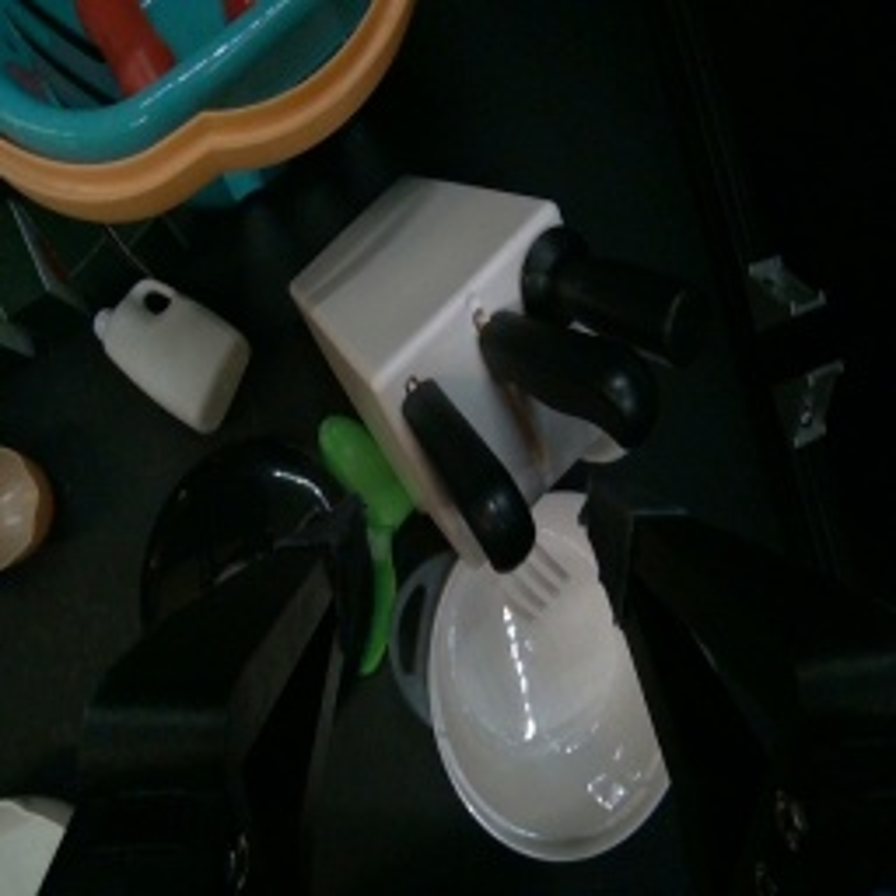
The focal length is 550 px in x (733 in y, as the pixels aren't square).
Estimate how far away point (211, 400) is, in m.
0.261
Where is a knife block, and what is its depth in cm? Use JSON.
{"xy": [397, 299], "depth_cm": 18.5}
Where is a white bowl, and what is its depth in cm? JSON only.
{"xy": [544, 726], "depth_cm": 28.3}
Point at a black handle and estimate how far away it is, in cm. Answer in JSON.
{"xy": [488, 495], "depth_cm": 12.3}
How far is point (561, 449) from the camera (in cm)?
18.7
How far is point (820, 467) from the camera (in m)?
0.292
